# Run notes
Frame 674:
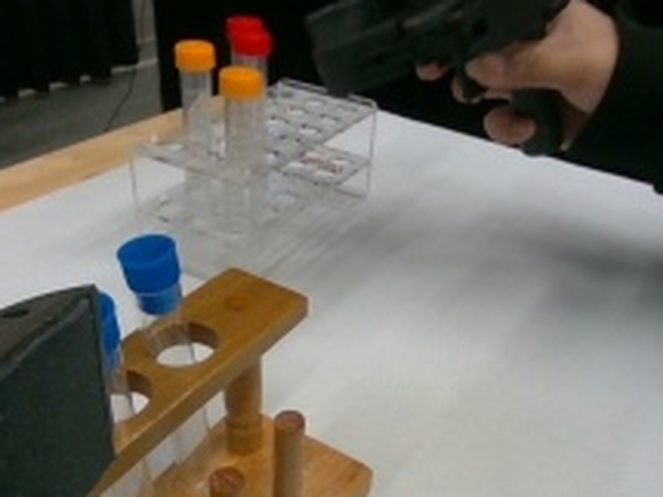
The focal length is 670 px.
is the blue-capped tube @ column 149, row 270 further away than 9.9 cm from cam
Yes
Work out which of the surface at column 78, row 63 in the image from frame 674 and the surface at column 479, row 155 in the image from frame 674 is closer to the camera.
The surface at column 479, row 155 in the image from frame 674
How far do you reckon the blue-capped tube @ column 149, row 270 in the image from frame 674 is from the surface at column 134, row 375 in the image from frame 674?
About 3.5 cm
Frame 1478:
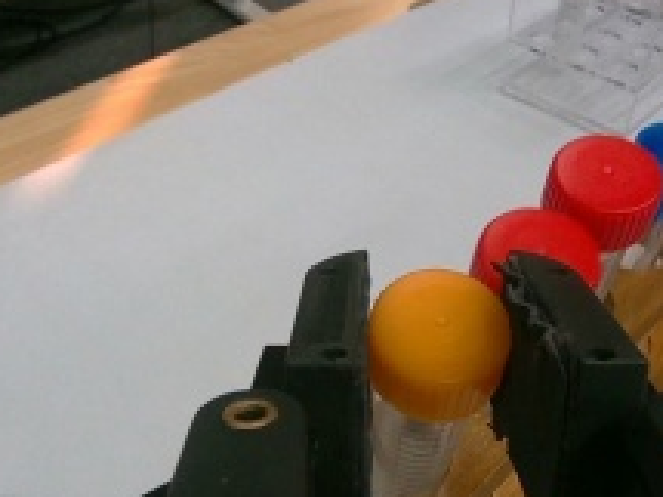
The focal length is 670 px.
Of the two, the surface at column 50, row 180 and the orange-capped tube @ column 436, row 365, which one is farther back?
The surface at column 50, row 180
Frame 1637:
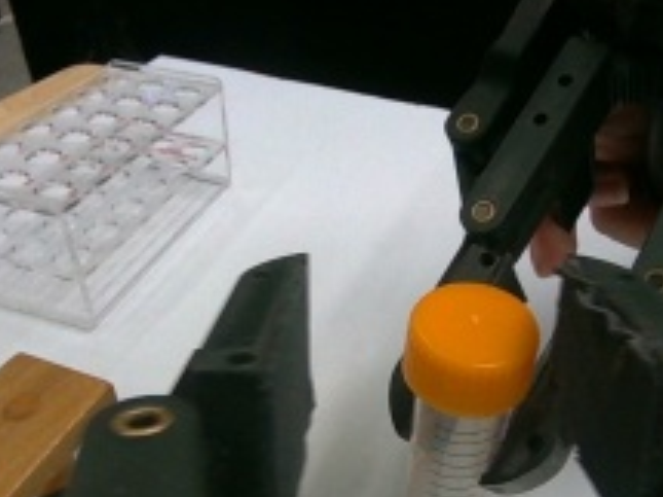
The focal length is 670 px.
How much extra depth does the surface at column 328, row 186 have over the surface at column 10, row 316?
About 10.4 cm
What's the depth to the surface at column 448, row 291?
About 11.6 cm
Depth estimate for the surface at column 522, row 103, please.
About 15.7 cm
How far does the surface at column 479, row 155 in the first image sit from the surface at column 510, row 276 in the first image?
About 19.5 cm
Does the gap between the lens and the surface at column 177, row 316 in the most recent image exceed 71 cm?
No
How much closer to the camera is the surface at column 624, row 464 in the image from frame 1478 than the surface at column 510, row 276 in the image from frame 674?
35.2 cm
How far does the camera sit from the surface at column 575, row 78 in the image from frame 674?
About 35.3 cm
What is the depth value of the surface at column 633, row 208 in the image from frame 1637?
About 18.7 cm
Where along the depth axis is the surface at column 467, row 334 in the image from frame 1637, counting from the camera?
About 10.7 cm
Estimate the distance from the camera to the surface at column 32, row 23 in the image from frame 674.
About 236.0 cm
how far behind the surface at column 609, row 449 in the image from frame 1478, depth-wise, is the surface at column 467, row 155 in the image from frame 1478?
About 27.8 cm
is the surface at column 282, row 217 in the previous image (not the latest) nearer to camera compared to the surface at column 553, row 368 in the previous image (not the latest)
No
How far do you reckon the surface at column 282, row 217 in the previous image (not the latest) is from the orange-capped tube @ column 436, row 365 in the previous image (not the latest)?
About 23.8 cm
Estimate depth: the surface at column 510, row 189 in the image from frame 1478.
About 32.6 cm
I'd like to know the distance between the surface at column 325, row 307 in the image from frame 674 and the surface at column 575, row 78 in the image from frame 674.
About 18.4 cm
